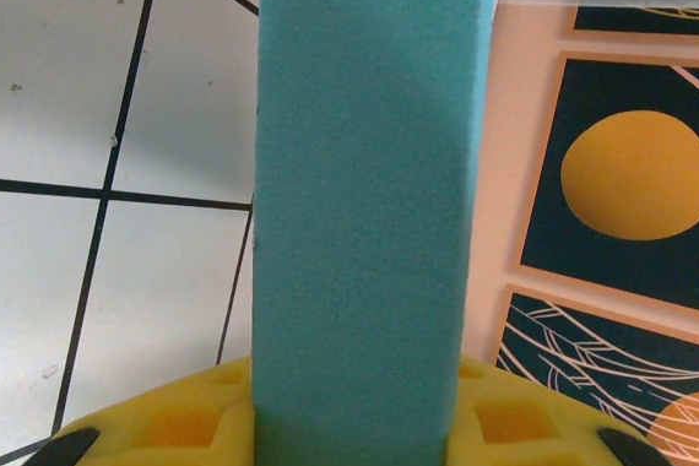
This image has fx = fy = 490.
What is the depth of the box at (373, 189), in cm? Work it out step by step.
True size ≈ 2.8 cm
Edge pixels: (255, 185), (473, 193)
Size in the image = √((473 - 255)² + (193 - 185)²) = 218 px
Distance = focal length · true size / size in the image = 490 · 2.8 / 218 = 6.3 cm
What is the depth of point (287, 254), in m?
0.065
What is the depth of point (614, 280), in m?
0.661
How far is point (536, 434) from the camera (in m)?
0.062
